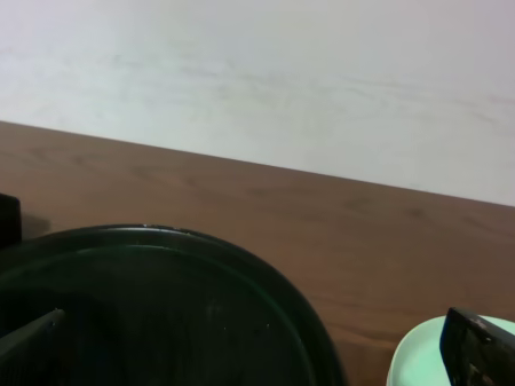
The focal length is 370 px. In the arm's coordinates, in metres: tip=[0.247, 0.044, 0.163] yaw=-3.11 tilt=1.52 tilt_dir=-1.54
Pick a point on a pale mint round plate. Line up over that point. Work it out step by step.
Pale mint round plate: at (418, 383)
Where the gripper would land: below the image
Error right in the image ≈ 0.127 m
Error up in the image ≈ 0.111 m
Image right, in the arm's axes = (cos(yaw), sin(yaw)) = (cos(-3.11), sin(-3.11)) = (-1.000, -0.032)
Image up, in the arm's axes = (-sin(yaw), cos(yaw)) = (0.032, -1.000)
Move = error right * image right + error up * image up = 0.127 * (-1.000, -0.032) + 0.111 * (0.032, -1.000) = (-0.123, -0.115) m
New position = tip + move = (0.247, 0.044) + (-0.123, -0.115) = (0.124, -0.071) m
Length of the move = sqrt((-0.123)^2 + (-0.115)^2) = 0.168 m
Already lined up (within 0.02 m)? 0.168 >= 0.02, so no
